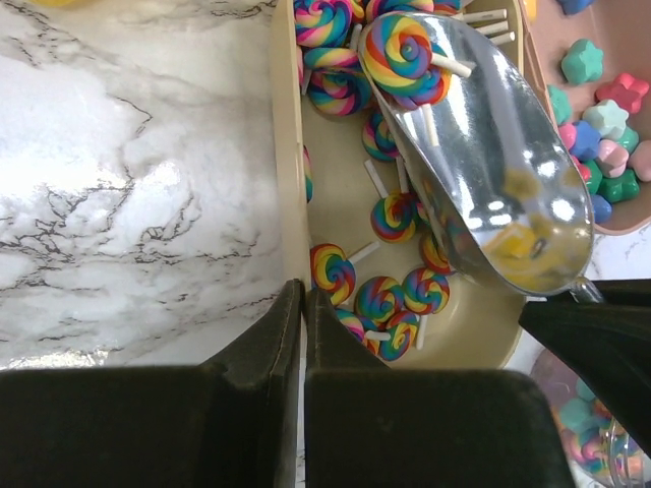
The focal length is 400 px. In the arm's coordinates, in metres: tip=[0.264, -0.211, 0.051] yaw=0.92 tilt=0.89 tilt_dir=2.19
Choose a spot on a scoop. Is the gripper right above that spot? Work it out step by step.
Scoop: pixel (500, 188)
Spot straight below the gripper: (286, 286)
Offset right in the picture ≈ 0.068 m
Offset up in the picture ≈ 0.041 m
Picture right, in the arm's axes = (cos(yaw), sin(yaw)) = (cos(0.92), sin(0.92)) = (0.606, 0.796)
Picture up, in the arm's axes = (-sin(yaw), cos(yaw)) = (-0.796, 0.606)
Move = offset right × picture right + offset up × picture up = 0.068 × (0.606, 0.796) + 0.041 × (-0.796, 0.606) = (0.009, 0.079) m
New position = tip + move = (0.264, -0.211) + (0.009, 0.079) = (0.273, -0.132) m
Distance to move = √(0.009² + 0.079²) = 0.080 m
Lined up (within 0.02 m)? 0.080 ≥ 0.02, so no
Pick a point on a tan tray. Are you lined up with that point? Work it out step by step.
Tan tray: pixel (475, 332)
Spot straight below the gripper: (286, 286)
Offset right in the picture ≈ 0.089 m
Offset up in the picture ≈ -0.025 m
Picture right, in the arm's axes = (cos(yaw), sin(yaw)) = (cos(0.92), sin(0.92)) = (0.606, 0.796)
Picture up, in the arm's axes = (-sin(yaw), cos(yaw)) = (-0.796, 0.606)
Move = offset right × picture right + offset up × picture up = 0.089 × (0.606, 0.796) + (-0.025) × (-0.796, 0.606) = (0.074, 0.056) m
New position = tip + move = (0.264, -0.211) + (0.074, 0.056) = (0.338, -0.155) m
Distance to move = √(0.074² + 0.056²) = 0.093 m
Lined up (within 0.02 m)? 0.093 ≥ 0.02, so no
